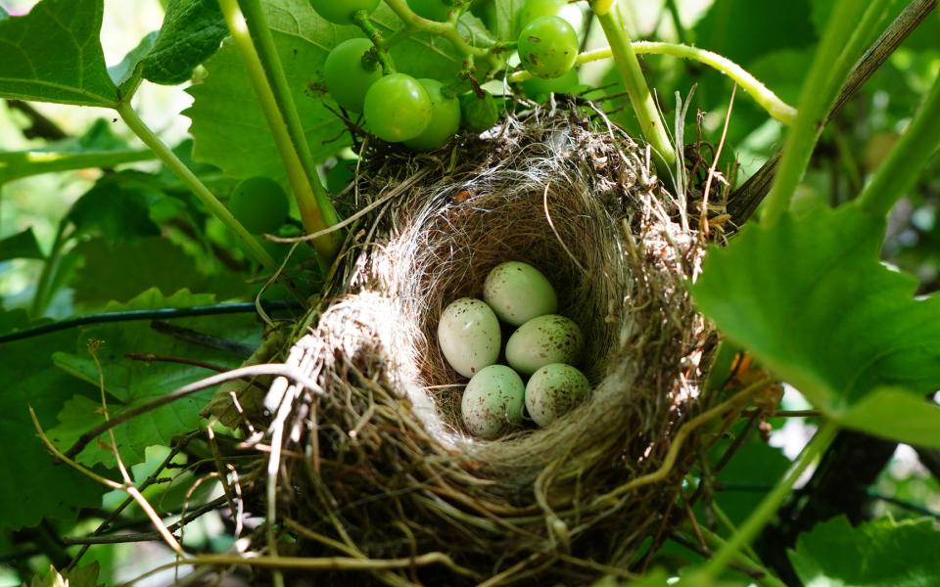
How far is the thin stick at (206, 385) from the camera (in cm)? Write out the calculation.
Edge pixels: (64, 454), (318, 386)
True span ~ 4.9 cm
Span in the image = sqrt((318 - 64)**2 + (454 - 386)**2) = 263 px
Focal length ~ 1610 px
Distance = focal length * true span / span in the image = 1610 * 4.9 / 263 = 30.0 cm
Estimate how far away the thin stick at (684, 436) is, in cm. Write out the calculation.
Edge pixels: (599, 501), (774, 382)
True span ~ 3.9 cm
Span in the image = sqrt((774 - 599)**2 + (501 - 382)**2) = 212 px
Distance = focal length * true span / span in the image = 1610 * 3.9 / 212 = 29.6 cm
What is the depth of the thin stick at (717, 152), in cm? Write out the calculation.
Edge pixels: (732, 86), (722, 230)
True span ~ 2.9 cm
Span in the image = sqrt((732 - 722)**2 + (230 - 86)**2) = 144 px
Distance = focal length * true span / span in the image = 1610 * 2.9 / 144 = 32.4 cm
